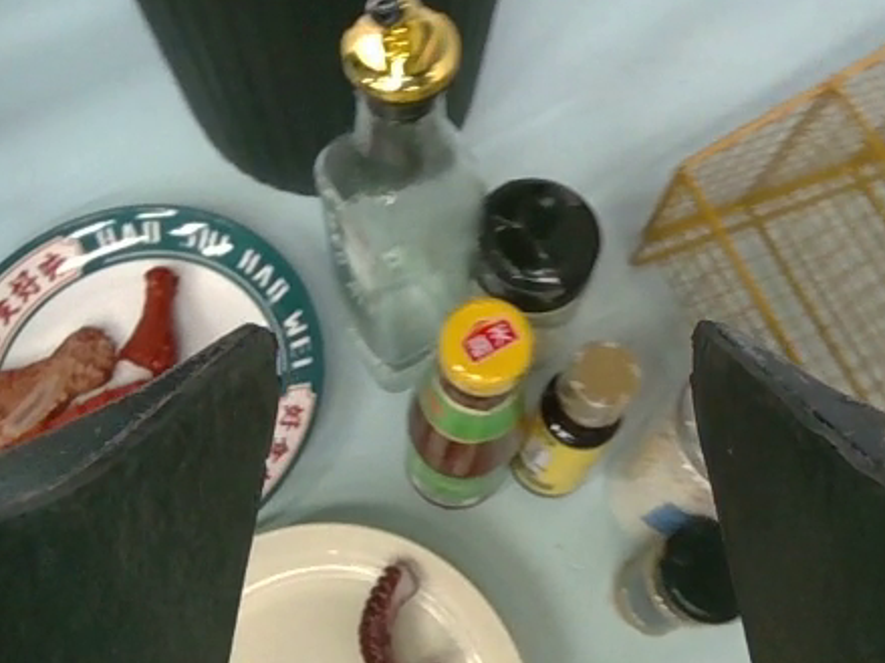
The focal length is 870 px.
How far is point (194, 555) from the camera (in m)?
0.106
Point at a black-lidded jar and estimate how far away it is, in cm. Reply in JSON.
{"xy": [541, 240], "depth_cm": 40.2}
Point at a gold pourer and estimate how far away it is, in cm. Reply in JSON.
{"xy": [400, 45], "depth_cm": 25.5}
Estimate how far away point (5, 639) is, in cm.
6.6
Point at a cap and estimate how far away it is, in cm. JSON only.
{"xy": [488, 335], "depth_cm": 29.9}
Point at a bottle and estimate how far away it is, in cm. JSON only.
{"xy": [400, 184], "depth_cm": 30.8}
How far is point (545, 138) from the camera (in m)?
0.564
